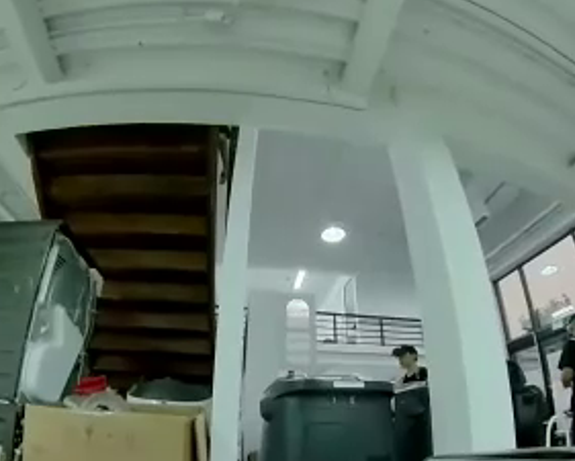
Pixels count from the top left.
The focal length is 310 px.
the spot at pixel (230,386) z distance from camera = 0.939 meters.
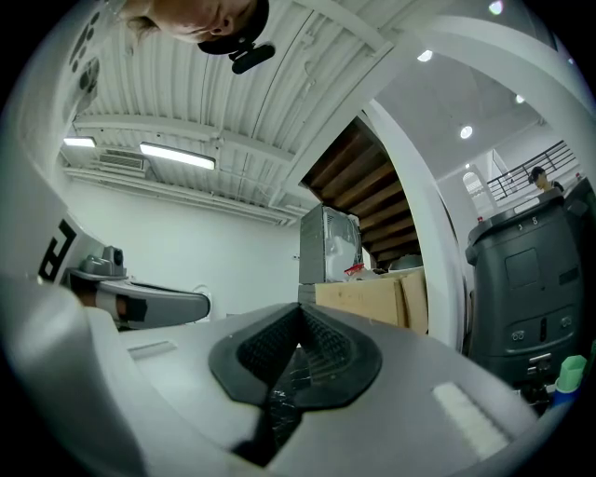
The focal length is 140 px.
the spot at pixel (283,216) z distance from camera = 2.867 meters.
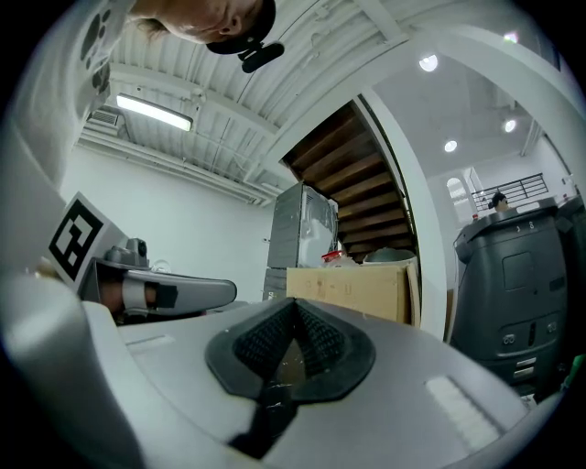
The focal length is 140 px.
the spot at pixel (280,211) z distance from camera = 1.434 meters.
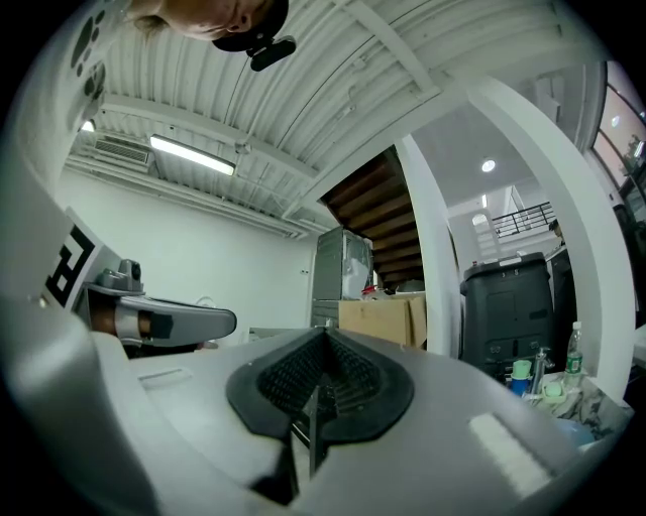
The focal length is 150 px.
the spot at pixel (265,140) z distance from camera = 1.518 meters.
